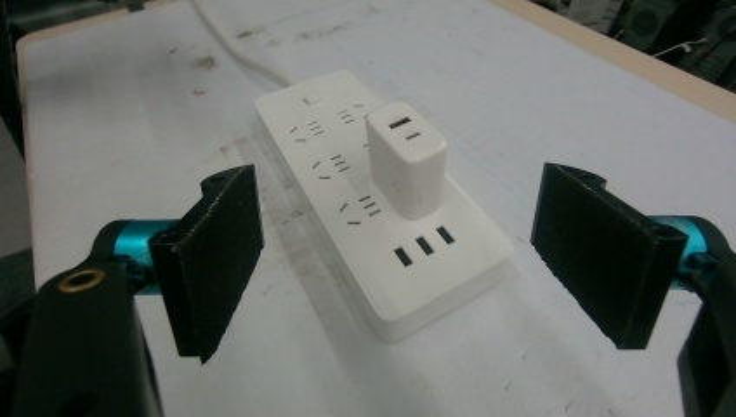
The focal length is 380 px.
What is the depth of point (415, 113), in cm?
20.6
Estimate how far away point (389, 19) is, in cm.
44.2
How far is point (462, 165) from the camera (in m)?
0.287
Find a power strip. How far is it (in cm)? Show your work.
Location: (420, 261)
Edges: (322, 223), (443, 155)
Span in the image = sqrt((443 - 322)^2 + (223 - 155)^2) = 139 px
Actual span ≈ 8.0 cm
Distance = focal length * actual span / span in the image = 380 * 8.0 / 139 = 21.9 cm
